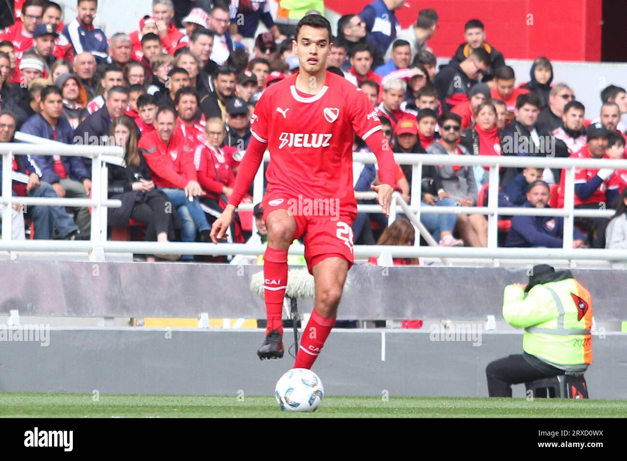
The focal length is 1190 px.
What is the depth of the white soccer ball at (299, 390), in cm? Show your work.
Endpoints: (275, 390), (324, 390)
True size ~ 29.4 cm
Size in pixels = 324 - 275 = 49 px
Distance from the camera = focal length * true size / size in pixels = 1190 * 29.4 / 49 = 714.0 cm
